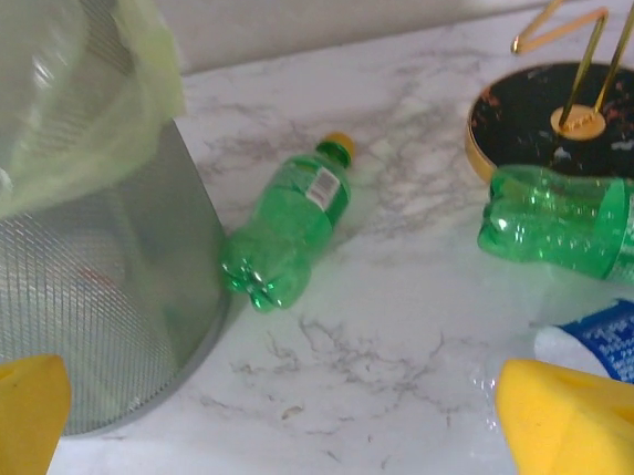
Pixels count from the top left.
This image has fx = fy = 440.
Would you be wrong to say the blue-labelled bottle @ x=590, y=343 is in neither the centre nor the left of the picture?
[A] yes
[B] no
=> B
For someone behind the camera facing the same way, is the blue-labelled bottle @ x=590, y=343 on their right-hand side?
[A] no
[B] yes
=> B
